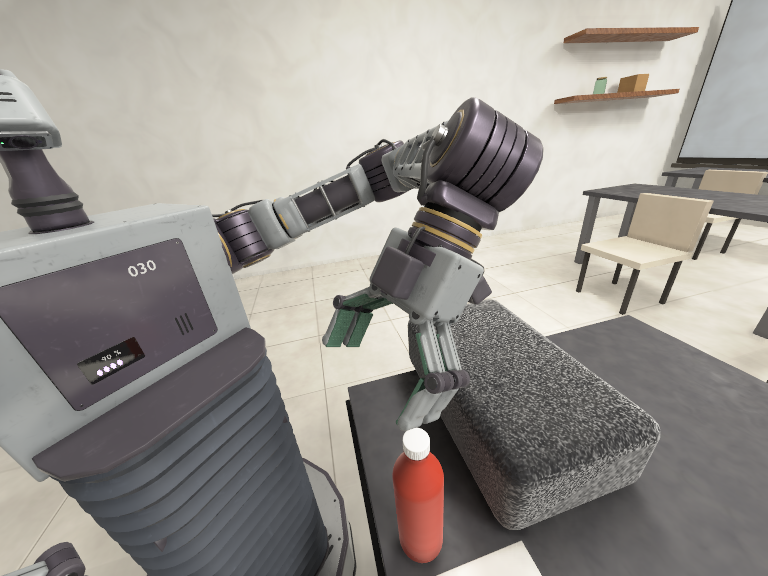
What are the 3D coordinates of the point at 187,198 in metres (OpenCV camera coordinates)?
(-2.085, -0.950, 3.044)

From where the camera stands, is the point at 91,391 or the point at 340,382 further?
the point at 340,382

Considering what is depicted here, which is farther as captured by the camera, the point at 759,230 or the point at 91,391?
the point at 759,230

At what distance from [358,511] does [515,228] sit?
4.132 metres

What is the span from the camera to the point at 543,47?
3.336m

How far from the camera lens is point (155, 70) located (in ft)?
8.461

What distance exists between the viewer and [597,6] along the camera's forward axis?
330.5 cm

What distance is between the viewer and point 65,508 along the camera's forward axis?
4.173ft

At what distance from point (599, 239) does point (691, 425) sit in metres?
3.901

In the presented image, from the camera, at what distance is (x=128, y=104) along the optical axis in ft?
8.613

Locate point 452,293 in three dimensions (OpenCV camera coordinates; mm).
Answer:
(57, 5, 241)

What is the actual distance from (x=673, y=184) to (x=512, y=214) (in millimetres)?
1765

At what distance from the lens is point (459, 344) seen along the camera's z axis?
0.642m

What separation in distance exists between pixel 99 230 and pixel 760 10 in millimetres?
6357

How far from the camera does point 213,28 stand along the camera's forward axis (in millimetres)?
2564

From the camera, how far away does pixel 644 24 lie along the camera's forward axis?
352.6cm

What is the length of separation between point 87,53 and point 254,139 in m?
1.363

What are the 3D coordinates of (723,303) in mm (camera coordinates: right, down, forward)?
(2651, 121, 2240)

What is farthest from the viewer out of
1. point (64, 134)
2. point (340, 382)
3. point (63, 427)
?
point (64, 134)

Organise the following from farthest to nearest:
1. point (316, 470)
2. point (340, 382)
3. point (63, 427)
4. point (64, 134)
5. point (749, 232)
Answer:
point (749, 232), point (64, 134), point (340, 382), point (316, 470), point (63, 427)

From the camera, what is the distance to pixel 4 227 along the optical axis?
108.52 inches

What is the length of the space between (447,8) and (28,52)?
372.9cm
